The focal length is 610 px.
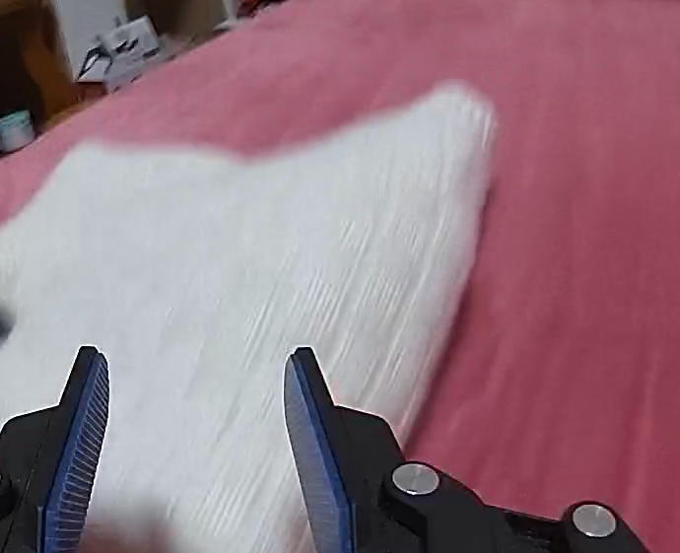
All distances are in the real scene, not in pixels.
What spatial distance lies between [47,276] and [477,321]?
0.696ft

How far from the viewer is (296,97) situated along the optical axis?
1.876 feet

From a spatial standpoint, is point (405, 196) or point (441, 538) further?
point (405, 196)

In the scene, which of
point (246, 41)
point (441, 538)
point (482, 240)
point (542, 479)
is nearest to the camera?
point (441, 538)

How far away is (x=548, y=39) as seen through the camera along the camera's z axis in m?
0.676

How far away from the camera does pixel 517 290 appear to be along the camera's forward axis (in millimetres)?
314

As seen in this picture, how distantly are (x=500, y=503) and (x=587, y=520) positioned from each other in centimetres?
15.2

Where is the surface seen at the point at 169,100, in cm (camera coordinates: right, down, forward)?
(-18.1, -19.1, 61.8)

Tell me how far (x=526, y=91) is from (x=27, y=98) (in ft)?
4.842

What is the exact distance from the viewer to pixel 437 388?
0.885 feet

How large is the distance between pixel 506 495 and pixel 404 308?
0.087 m

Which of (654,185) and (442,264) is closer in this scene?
(442,264)

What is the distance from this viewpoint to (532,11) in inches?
31.50

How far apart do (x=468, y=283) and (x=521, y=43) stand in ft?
1.534

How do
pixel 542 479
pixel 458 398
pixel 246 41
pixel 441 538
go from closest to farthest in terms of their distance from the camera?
pixel 441 538
pixel 542 479
pixel 458 398
pixel 246 41

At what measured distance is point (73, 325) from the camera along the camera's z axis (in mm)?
243

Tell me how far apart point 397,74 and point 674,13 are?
22.47 inches

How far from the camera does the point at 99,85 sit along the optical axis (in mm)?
1535

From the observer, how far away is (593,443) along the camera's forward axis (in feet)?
0.768

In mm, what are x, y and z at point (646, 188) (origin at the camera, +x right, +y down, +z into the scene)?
(218, -54, 386)

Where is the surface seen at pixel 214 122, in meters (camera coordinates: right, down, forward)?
(-0.115, -0.143, 0.544)

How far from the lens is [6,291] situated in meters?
0.261
